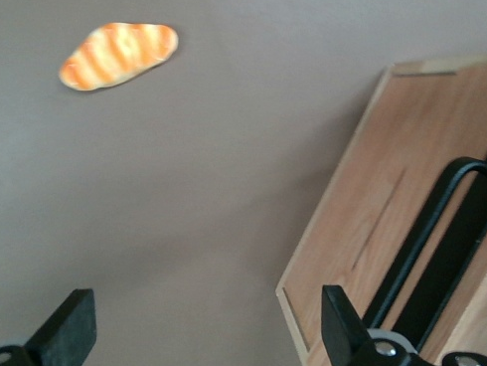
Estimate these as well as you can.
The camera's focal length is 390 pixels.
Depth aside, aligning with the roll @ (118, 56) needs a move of 114 mm to the left and 113 mm up.
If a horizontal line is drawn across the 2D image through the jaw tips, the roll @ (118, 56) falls above it.
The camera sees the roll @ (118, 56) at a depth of 424 mm.
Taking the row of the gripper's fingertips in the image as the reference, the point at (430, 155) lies above it.
